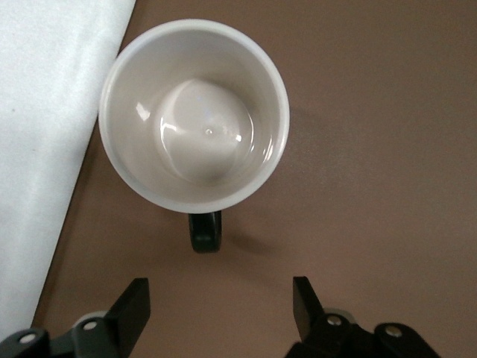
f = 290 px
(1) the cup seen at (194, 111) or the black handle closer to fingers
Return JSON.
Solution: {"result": "black handle"}
